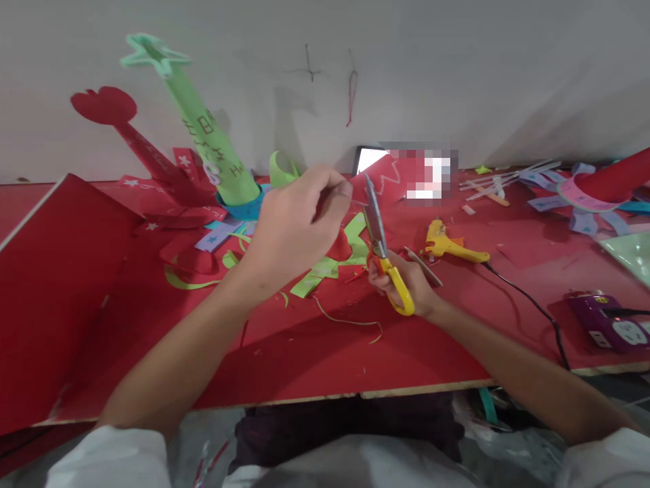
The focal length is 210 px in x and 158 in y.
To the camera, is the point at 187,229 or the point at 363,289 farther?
the point at 187,229

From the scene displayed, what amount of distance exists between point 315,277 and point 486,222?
1.313ft

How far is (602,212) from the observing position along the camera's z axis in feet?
1.402

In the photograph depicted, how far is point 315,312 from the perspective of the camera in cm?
33.9

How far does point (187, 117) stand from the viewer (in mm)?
263

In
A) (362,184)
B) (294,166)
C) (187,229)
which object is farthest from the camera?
(294,166)

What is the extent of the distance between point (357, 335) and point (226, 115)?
0.542m

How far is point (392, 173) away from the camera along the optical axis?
18.7cm

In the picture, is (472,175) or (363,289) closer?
(363,289)

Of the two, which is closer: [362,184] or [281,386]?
[362,184]

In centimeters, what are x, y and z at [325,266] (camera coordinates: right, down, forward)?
(0.2, 5.3, 37.8)

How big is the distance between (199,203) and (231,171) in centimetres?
18.9

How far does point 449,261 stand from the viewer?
381 millimetres

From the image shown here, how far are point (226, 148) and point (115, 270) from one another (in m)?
0.348

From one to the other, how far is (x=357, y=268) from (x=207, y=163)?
0.320m

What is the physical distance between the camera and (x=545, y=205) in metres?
0.432

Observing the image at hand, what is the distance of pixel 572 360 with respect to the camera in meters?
0.304

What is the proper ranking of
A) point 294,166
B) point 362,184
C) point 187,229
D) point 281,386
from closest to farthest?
point 362,184
point 281,386
point 187,229
point 294,166

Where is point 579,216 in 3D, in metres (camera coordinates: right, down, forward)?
(0.537, -0.076, 0.426)

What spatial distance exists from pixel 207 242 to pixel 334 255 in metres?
0.250

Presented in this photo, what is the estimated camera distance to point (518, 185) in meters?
0.504

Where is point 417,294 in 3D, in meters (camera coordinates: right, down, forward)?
(0.117, 0.085, 0.264)

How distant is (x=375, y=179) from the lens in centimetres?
18.8
